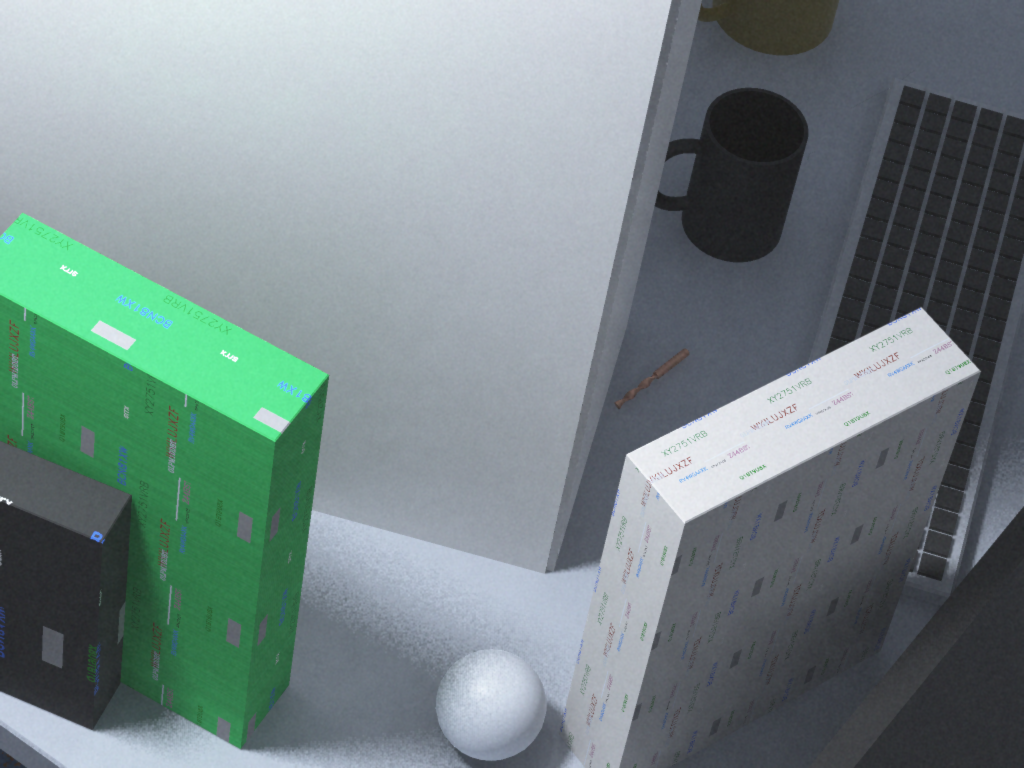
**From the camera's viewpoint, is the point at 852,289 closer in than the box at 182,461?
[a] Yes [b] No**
b

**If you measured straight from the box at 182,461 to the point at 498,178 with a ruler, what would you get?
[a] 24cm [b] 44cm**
a

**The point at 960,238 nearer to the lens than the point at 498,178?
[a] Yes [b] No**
b

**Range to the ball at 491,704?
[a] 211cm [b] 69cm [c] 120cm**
a

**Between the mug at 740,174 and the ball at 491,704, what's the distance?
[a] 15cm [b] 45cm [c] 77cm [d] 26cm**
b

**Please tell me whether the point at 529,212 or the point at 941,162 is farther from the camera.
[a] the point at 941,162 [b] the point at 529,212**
a

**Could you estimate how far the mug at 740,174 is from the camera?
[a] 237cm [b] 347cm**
a

